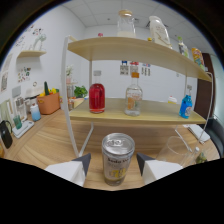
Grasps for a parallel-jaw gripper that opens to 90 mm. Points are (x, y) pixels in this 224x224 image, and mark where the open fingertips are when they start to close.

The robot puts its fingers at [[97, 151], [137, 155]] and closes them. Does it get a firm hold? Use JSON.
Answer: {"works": true}

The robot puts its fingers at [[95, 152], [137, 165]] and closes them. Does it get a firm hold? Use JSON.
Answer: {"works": true}

